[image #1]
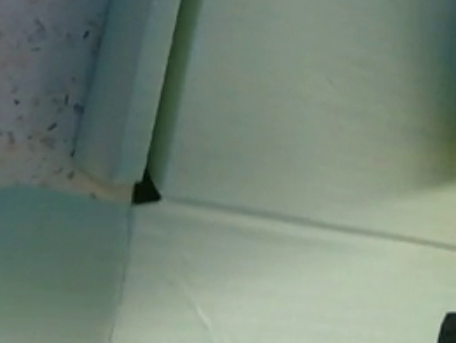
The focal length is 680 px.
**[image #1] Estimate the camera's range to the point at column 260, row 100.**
13.5cm

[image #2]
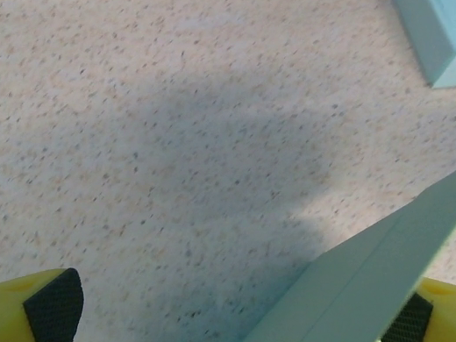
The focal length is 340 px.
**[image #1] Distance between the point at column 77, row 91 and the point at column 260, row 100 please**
4.6cm

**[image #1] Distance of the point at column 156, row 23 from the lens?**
12.5cm

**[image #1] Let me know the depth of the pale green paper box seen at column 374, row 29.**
14.4cm

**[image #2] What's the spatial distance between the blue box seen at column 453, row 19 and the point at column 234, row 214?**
24.5cm

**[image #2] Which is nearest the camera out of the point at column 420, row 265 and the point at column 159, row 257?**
the point at column 420, row 265

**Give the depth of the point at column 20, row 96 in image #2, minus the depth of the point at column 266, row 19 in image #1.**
13.5cm

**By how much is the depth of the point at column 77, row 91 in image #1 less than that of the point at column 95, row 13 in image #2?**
15.0cm

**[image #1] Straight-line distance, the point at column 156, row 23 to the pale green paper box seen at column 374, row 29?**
4.9cm

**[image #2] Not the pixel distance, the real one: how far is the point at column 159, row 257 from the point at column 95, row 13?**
22.9cm

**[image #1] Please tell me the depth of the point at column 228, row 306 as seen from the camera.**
13.9cm

